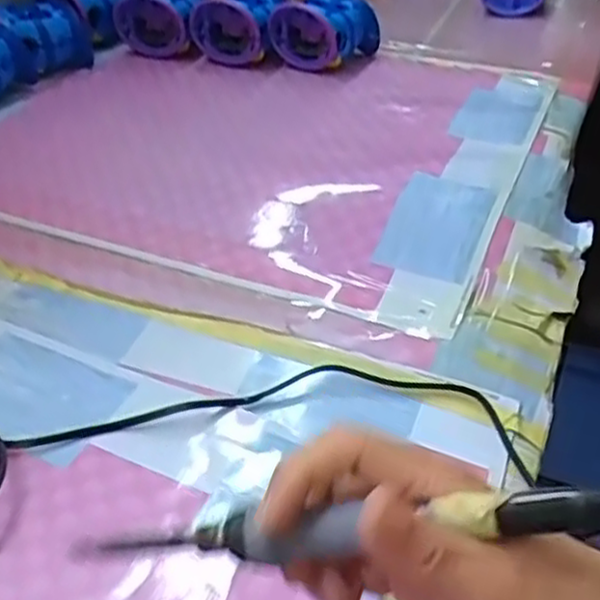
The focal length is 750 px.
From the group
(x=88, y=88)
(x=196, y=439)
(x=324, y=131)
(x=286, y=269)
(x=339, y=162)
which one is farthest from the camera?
(x=88, y=88)

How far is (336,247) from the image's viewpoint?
21.63 inches

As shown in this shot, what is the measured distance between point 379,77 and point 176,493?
491 mm

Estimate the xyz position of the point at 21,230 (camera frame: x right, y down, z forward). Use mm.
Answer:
(-220, -55, 591)

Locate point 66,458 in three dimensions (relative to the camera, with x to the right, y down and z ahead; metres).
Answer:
(-0.132, 0.089, 0.421)

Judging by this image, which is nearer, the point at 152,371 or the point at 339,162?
the point at 152,371

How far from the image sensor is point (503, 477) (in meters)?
0.412

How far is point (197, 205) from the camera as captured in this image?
1.945ft

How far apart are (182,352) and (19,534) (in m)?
0.146

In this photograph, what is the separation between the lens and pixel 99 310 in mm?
514

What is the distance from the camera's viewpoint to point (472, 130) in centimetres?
66.7

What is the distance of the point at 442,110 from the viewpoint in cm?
68.1

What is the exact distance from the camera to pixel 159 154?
25.02 inches

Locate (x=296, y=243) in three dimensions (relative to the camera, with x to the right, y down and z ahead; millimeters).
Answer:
(-3, -42, 559)

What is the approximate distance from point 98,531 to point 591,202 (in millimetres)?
864

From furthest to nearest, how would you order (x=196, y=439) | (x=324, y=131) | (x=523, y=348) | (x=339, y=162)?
(x=324, y=131) → (x=339, y=162) → (x=523, y=348) → (x=196, y=439)

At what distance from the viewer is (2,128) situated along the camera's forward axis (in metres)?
0.698

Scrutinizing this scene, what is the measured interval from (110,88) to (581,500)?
65.8cm

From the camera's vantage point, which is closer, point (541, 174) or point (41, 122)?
point (541, 174)

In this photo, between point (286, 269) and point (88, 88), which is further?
point (88, 88)

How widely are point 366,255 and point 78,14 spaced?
0.438 m

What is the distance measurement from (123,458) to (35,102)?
451 mm

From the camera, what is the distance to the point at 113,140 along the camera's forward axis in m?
0.669
